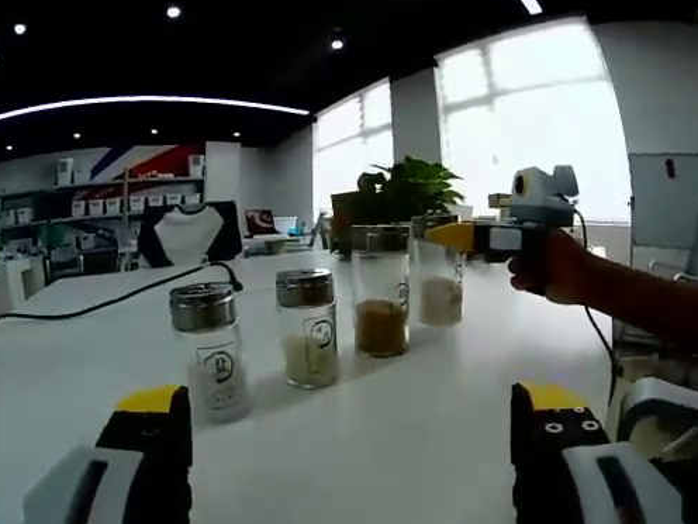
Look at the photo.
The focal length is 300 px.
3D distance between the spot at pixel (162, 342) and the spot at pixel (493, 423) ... 33.7cm
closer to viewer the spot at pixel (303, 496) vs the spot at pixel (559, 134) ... the spot at pixel (303, 496)
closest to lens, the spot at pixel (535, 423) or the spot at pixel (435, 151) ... the spot at pixel (535, 423)
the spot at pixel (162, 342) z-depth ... 28.7cm
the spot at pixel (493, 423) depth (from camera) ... 15.2cm
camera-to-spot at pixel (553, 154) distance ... 179.6cm
